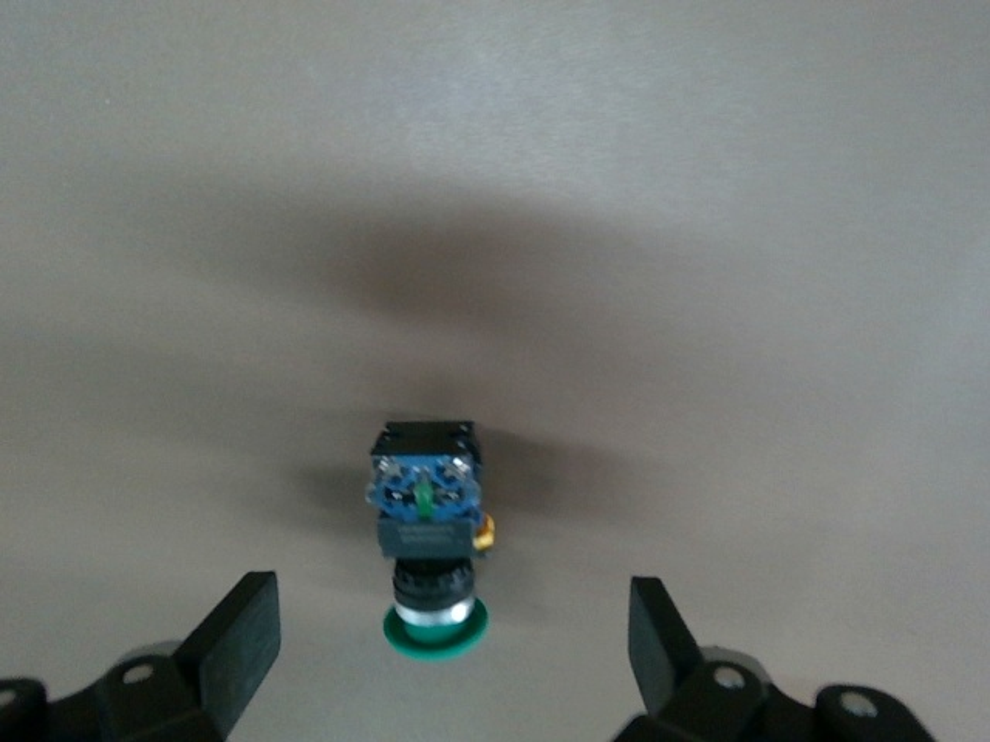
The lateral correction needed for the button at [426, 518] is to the left.
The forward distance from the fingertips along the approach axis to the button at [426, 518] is 35 mm.
